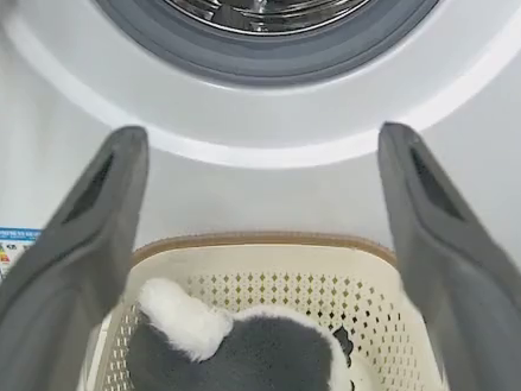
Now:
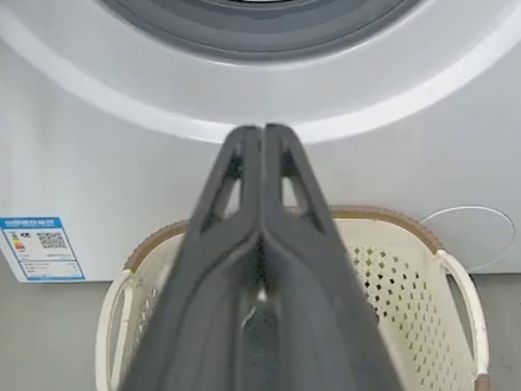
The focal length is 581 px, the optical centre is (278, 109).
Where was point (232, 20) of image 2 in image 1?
[229, 48]
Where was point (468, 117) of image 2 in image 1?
[444, 150]
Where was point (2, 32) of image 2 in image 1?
[16, 41]
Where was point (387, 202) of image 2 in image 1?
[367, 232]
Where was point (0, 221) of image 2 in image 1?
out of view
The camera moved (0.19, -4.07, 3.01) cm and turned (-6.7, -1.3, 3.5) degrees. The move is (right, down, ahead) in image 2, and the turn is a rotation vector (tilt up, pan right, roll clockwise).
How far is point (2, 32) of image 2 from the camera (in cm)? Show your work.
Same point in image 1: (16, 41)
Lens distortion: small
With the camera's turn undone = (16, 41) rotated by (6.7, 1.3, -3.5) degrees = (21, -12)
Shift in y = -12 - 32 = -44 px
Pixels from centre = -12 - 109 = -121 px
Depth = (focal length * move down - pixels from centre * move ahead) / shift = (581 * (-4.07) - (-121) * 3.01) / (-44) = (-2364.67 - (-364.21)) / (-44) = -2000.46 / (-44) = 45.5 cm
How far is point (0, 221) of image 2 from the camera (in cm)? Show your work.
Same point in image 1: out of view, so can't triangulate
Depth by eye ≈ 59.5 cm
